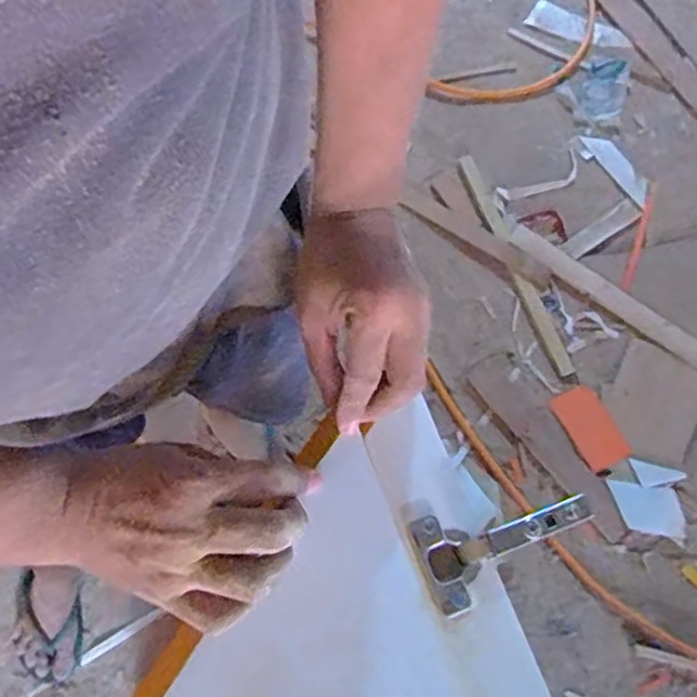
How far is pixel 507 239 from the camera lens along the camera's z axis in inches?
56.87

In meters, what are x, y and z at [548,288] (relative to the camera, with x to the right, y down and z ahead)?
(0.413, -0.124, 1.419)

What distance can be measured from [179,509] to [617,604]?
1.125 metres

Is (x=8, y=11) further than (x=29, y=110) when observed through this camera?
No

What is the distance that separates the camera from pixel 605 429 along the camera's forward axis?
4.418 feet

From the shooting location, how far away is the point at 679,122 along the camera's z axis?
1.520 metres

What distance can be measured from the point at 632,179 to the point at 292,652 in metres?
1.382

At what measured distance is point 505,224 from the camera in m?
1.456

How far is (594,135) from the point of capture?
1.514 meters

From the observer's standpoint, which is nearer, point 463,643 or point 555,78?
point 463,643

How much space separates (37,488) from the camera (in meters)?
0.363

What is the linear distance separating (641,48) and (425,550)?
1.535m

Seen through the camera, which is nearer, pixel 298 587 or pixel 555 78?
pixel 298 587

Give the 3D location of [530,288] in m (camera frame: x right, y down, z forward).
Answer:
(0.378, -0.124, 1.422)

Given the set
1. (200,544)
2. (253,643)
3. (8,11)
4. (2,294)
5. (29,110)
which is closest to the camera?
(8,11)

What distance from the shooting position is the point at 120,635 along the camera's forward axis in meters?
1.196

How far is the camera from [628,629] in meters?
1.235

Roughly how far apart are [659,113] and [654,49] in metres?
0.169

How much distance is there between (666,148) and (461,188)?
1.547 ft

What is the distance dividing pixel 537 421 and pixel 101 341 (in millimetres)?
1193

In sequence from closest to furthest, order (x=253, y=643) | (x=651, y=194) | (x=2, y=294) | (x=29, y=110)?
1. (x=29, y=110)
2. (x=2, y=294)
3. (x=253, y=643)
4. (x=651, y=194)

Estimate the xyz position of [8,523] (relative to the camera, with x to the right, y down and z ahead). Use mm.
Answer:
(-173, 89, 350)

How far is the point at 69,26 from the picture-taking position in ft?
0.569
